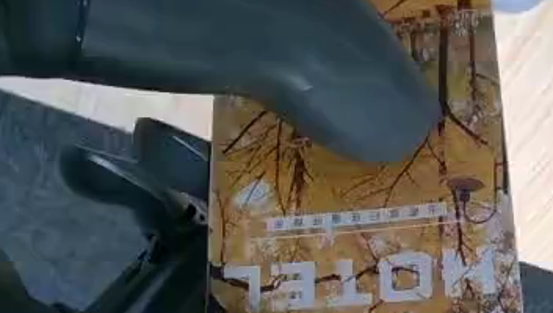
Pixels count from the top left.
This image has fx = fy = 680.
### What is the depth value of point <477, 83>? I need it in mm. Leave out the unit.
120

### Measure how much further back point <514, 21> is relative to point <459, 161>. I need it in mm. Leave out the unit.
72

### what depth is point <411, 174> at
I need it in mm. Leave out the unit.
118

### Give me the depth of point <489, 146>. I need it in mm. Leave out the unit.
116

